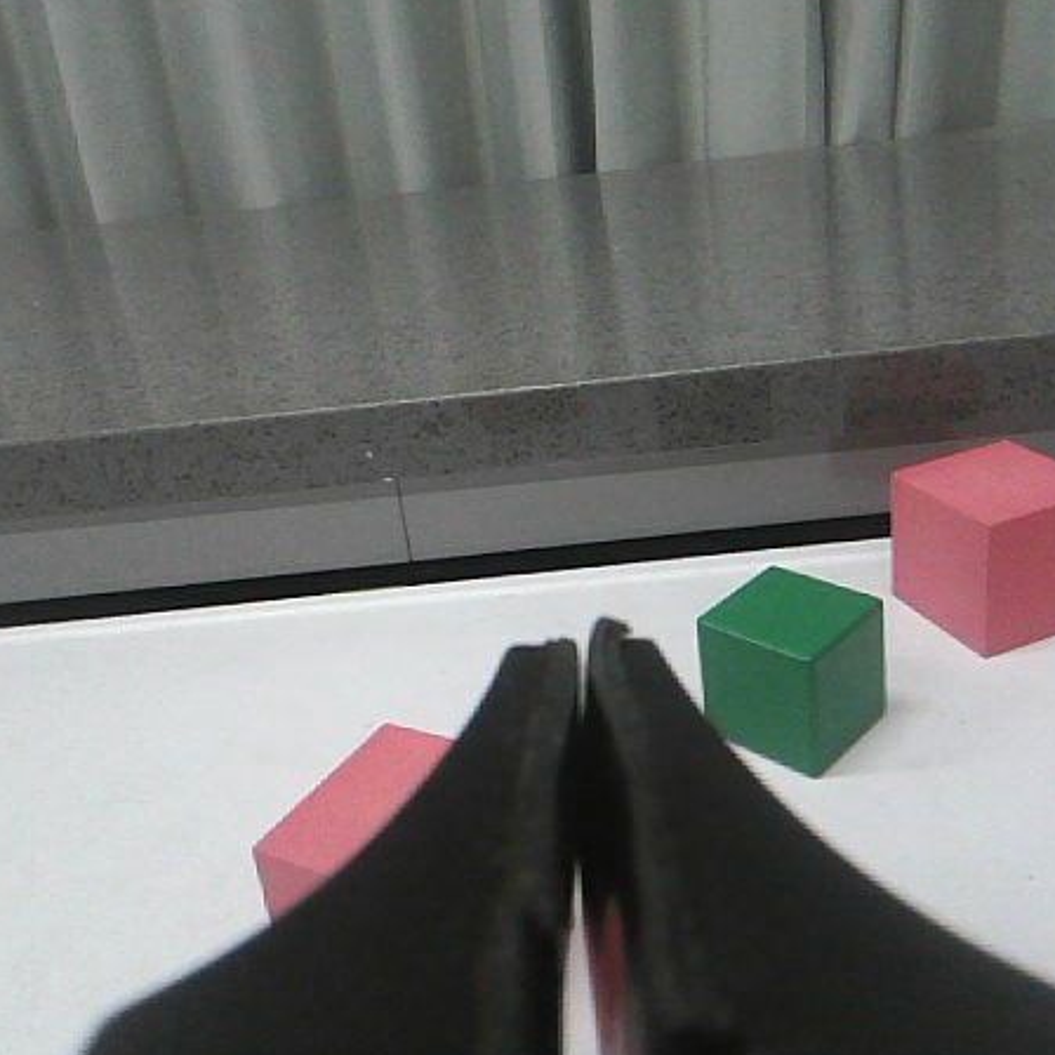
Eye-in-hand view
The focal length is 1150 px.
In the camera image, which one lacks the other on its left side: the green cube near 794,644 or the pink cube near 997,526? the green cube
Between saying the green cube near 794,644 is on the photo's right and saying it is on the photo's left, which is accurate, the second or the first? the first
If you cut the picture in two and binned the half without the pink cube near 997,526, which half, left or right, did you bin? left
